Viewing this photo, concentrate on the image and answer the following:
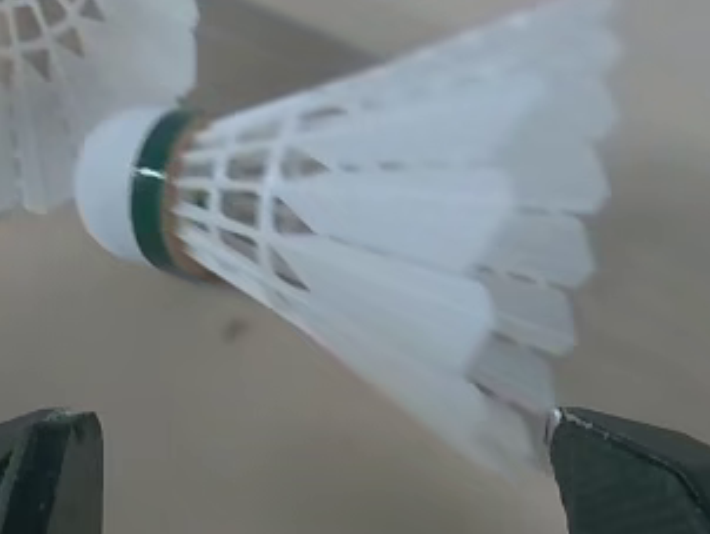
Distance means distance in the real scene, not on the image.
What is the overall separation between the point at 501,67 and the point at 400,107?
0.044 ft

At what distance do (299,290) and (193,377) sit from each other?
20mm

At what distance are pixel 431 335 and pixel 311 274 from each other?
0.066 feet

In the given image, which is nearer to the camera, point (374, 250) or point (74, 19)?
point (374, 250)

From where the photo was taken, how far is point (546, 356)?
0.375 feet

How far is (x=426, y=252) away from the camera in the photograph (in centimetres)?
11.4

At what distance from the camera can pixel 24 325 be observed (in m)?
0.132

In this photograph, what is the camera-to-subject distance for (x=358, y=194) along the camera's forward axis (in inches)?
4.76

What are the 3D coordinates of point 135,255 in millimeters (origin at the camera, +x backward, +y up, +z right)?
(-135, 2, -33)

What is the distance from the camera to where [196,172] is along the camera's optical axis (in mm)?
130

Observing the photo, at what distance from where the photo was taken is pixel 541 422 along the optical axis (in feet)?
0.362

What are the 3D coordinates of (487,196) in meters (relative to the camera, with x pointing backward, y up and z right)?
(-0.112, 0.008, 0.015)

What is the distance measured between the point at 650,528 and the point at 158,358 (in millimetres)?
72

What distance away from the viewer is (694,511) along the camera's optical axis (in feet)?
0.246

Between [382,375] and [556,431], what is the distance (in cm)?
2.2

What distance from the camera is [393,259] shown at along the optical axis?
4.57 inches

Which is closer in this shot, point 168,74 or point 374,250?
point 374,250

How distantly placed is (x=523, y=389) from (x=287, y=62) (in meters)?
0.079

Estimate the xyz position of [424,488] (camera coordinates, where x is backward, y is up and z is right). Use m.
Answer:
(-0.114, -0.028, 0.008)

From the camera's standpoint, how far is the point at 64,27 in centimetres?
15.5
